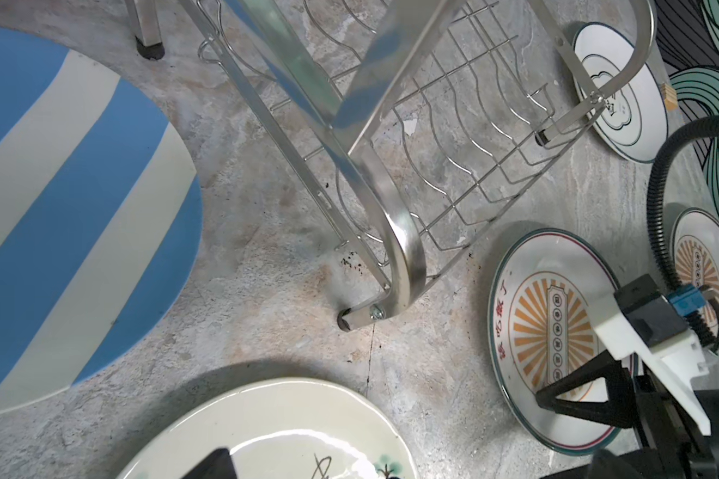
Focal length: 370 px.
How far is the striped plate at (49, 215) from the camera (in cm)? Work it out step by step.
Actual size ~ 19.4 cm
Edges: (48, 41), (48, 395)
Size in the image = 395 - 41 = 354 px
Depth = focal length * actual size / size in the image = 370 * 19.4 / 354 = 20.3 cm
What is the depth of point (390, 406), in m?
0.282
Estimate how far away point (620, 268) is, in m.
0.453
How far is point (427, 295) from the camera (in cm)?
31.7
